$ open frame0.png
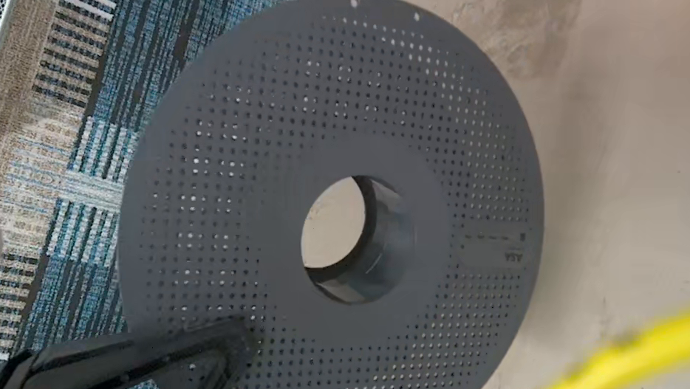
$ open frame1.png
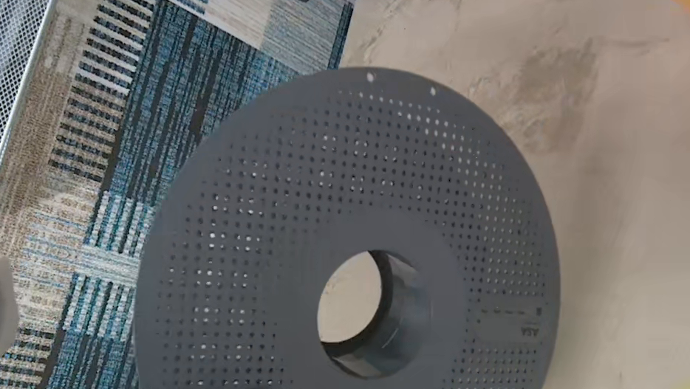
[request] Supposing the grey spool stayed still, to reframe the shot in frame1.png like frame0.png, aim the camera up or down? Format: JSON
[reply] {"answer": "down"}
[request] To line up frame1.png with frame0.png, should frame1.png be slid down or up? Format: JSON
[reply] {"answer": "up"}
